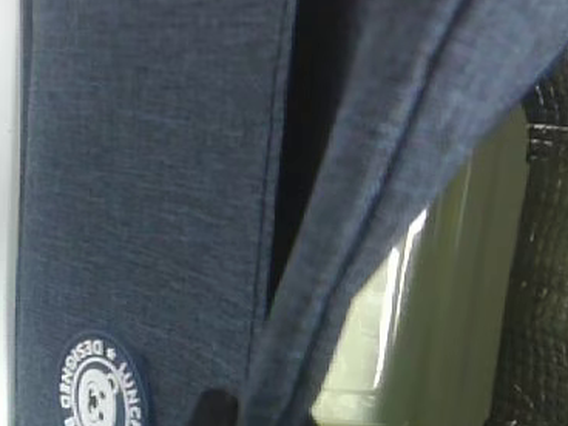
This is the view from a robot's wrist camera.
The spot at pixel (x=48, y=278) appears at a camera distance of 0.244 meters.
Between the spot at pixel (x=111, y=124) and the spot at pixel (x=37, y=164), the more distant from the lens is the spot at pixel (x=37, y=164).
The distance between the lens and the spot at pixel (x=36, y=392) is 0.254 meters.
